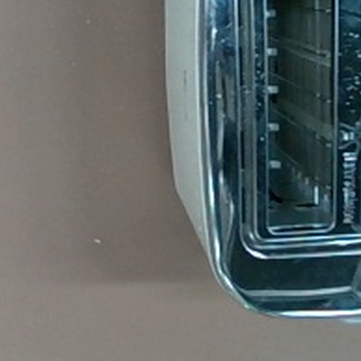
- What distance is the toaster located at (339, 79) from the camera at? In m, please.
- 0.39 meters
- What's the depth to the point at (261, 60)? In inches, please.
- 15 inches
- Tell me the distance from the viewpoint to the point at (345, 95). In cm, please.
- 39 centimeters
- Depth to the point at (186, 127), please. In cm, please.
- 45 centimeters
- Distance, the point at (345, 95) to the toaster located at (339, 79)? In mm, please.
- 9 millimeters
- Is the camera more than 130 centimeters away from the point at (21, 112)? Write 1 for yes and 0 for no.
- 0
